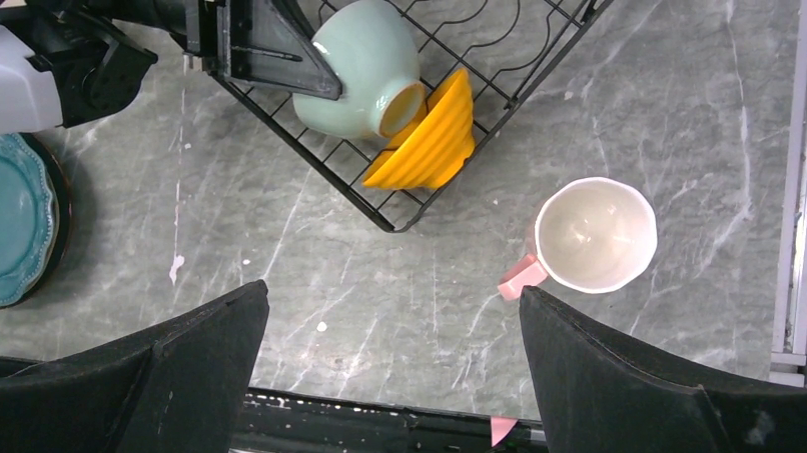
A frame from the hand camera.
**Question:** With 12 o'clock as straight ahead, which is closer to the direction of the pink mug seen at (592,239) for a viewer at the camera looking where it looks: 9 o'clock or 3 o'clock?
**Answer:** 3 o'clock

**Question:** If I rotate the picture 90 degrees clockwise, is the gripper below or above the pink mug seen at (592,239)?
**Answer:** above

